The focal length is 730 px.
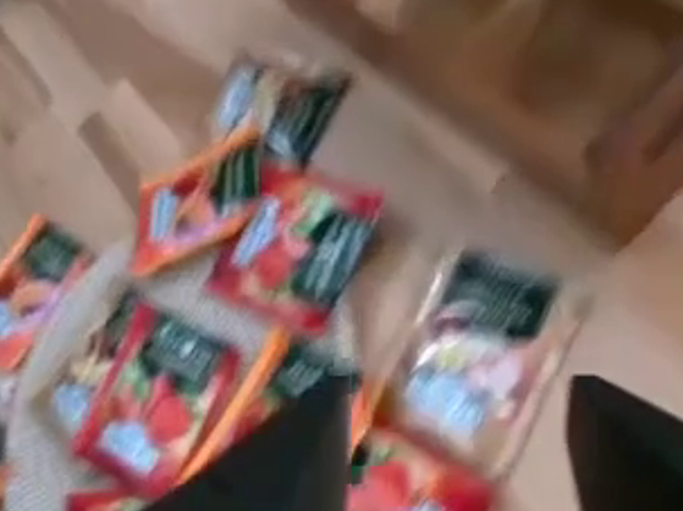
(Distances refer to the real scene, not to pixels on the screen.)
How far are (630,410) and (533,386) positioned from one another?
0.176 m

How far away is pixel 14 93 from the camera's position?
0.513 metres

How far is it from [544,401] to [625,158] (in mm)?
90

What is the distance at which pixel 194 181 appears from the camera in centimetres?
37.5

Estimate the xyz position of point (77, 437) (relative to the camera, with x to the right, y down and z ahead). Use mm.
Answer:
(-120, 84, 341)

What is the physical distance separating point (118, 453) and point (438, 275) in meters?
0.159

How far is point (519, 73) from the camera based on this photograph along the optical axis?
29.2cm

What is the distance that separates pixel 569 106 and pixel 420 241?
81 millimetres

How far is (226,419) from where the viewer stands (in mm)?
306

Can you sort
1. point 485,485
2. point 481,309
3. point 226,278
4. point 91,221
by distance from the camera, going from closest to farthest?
point 485,485 < point 481,309 < point 226,278 < point 91,221

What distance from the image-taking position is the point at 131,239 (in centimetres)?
38.7

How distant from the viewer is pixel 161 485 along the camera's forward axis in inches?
12.13

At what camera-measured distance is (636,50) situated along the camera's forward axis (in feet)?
0.910

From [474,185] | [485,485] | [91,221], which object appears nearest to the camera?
[485,485]

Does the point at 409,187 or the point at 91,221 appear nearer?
the point at 409,187

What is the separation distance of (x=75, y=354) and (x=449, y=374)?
19.5 cm

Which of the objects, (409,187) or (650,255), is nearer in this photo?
(650,255)

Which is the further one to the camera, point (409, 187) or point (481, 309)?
point (409, 187)

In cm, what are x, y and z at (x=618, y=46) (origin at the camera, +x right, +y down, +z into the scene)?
(11.0, -8.3, 28.2)

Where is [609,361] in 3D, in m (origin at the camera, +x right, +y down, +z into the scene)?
(0.095, 0.037, 0.250)

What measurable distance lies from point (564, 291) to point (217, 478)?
216 millimetres

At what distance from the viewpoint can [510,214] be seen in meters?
0.292

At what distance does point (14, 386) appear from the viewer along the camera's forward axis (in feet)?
1.271
